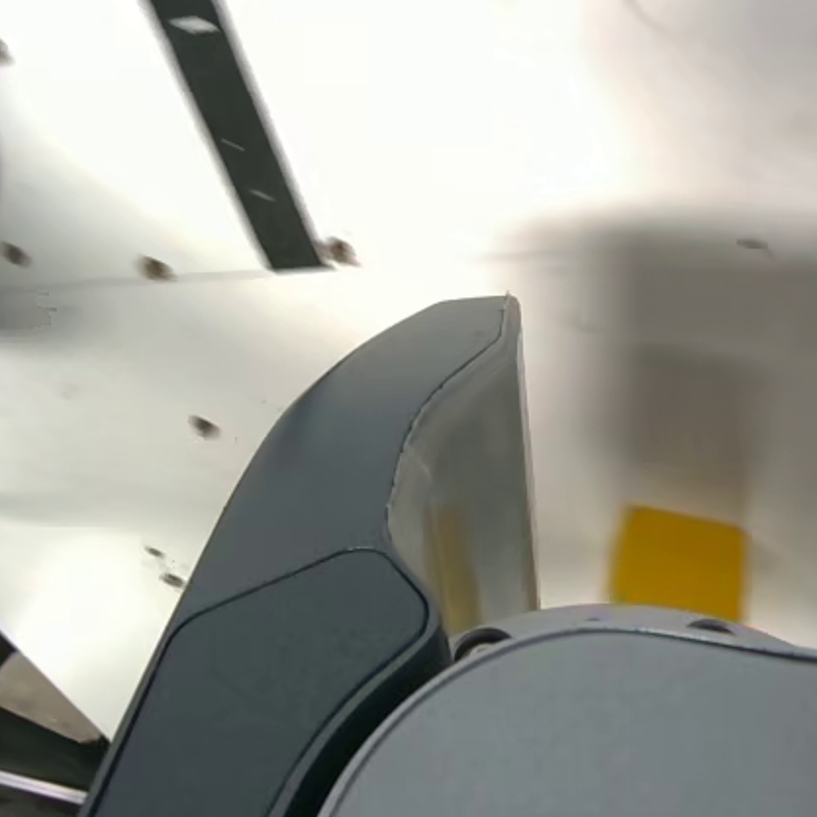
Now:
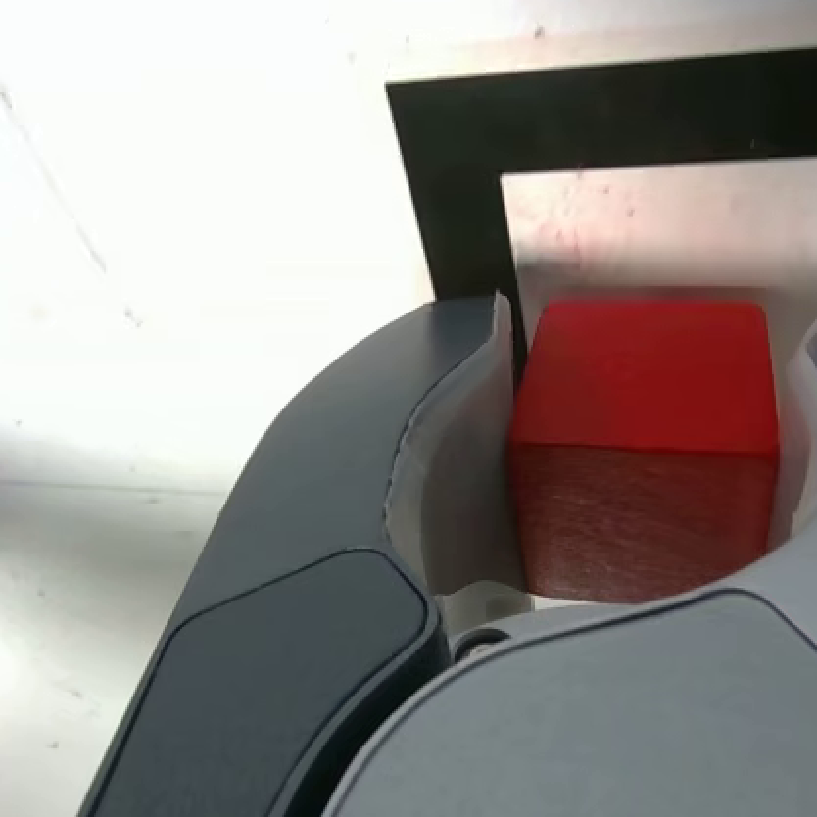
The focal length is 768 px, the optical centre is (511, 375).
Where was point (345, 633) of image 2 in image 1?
on the gripper
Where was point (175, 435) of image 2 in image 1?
[618, 164]
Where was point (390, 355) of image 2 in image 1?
moved
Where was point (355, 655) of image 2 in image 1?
on the gripper
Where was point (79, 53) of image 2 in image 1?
out of view
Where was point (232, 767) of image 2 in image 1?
on the gripper
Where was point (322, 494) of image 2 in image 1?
on the gripper
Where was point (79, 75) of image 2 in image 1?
out of view
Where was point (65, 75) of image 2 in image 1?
out of view
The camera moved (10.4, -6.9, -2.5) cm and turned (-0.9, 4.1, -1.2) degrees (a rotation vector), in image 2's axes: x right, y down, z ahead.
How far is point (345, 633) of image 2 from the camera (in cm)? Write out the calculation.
In image 1: it moves with the camera, so can't triangulate
Depth ≈ 6.8 cm
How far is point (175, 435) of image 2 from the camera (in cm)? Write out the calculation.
In image 1: (618, 164)
Lens distortion: small
Without the rotation = (618, 164) rotated by (0.9, -4.1, 1.2) degrees = (567, 154)
Parallax in x = 567 − 175 = 392 px
Pixels from centre = 567 − 511 = 56 px
Depth = (focal length × move right − pixels from centre × move ahead) / parallax = (768 × 10.4 − 56 × (-2.5)) / 392 = (7987.2 − (-140)) / 392 = 8127.2 / 392 = 20.7 cm
